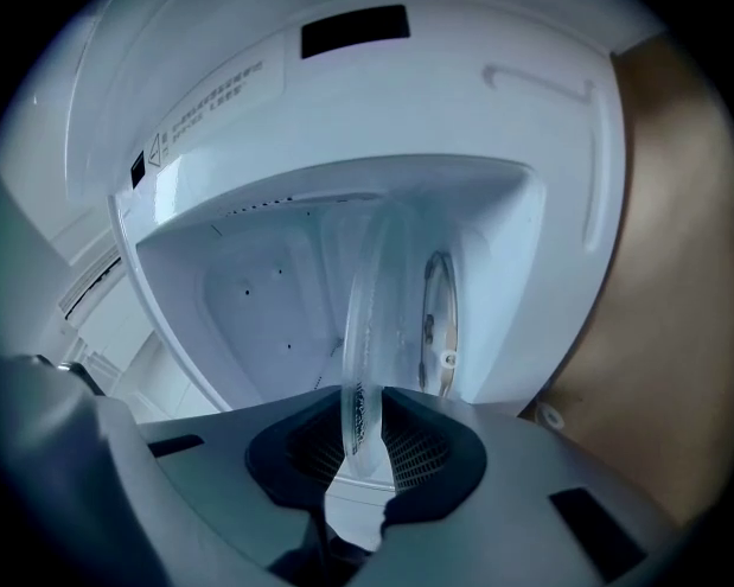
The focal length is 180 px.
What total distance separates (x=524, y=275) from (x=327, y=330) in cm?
35.8

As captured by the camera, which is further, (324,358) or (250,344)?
(324,358)

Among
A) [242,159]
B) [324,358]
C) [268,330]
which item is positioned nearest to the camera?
[242,159]

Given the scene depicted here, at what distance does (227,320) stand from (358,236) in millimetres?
222

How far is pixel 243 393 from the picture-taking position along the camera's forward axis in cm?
14.2

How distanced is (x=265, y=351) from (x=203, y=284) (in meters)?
0.12

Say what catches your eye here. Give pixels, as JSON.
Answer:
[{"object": "roller ring", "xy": [440, 326]}]

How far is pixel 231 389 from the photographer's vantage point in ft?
0.42

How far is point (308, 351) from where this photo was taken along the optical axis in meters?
0.30

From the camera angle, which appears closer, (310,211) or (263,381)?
(263,381)

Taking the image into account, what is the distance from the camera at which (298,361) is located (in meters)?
0.27

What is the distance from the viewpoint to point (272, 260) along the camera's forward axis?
0.697ft

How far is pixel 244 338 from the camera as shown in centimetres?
16.5

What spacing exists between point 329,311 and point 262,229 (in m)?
0.21

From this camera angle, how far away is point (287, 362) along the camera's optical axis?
0.24 m

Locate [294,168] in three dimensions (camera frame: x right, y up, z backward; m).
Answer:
(-0.015, 0.027, -0.033)

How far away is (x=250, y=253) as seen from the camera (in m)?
0.17

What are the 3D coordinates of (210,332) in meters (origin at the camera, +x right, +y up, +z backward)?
(-0.127, -0.030, -0.117)
